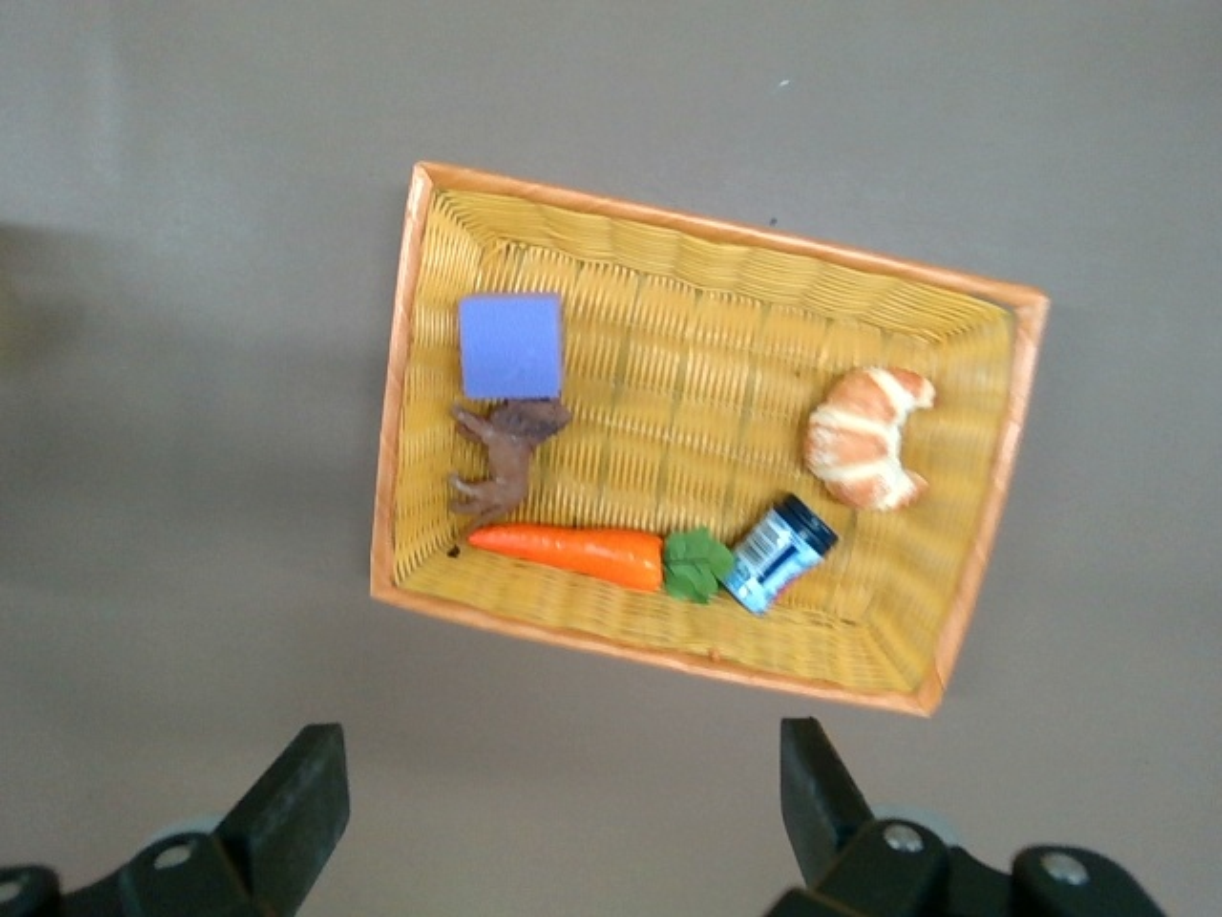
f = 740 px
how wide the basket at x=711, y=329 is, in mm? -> roughly 394 millimeters
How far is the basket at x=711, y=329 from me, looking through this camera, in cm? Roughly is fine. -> roughly 51 centimeters
